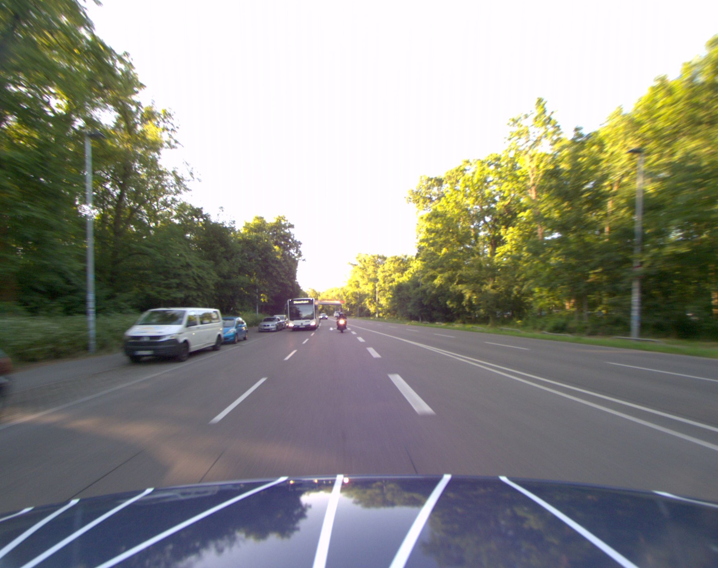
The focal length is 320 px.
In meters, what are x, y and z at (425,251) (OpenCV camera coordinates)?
(7.92, -3.74, 39.68)

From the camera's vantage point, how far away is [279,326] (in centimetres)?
2931

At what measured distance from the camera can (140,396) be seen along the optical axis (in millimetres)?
6480

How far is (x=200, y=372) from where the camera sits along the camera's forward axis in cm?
919

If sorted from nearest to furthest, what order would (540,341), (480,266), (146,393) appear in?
(146,393)
(540,341)
(480,266)

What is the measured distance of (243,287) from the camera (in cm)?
3196

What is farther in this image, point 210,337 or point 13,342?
point 210,337

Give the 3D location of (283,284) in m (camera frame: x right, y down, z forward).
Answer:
(-12.46, 0.31, 51.03)

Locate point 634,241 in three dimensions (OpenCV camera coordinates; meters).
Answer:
(13.51, -1.96, 16.84)

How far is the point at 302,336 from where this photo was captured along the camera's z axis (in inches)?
889

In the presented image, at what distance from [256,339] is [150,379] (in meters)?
12.1

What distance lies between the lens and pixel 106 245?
68.9ft

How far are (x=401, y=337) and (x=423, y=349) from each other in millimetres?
6220

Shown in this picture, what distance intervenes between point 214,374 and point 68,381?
3.77 metres

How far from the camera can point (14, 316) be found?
37.8ft

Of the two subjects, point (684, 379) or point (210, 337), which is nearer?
point (684, 379)

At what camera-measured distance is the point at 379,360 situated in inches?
420

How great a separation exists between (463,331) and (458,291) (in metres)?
11.7

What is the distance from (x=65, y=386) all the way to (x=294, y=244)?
45802mm

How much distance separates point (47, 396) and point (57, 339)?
477 centimetres

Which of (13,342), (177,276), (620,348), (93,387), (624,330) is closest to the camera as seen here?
(93,387)

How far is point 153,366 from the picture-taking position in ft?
34.1
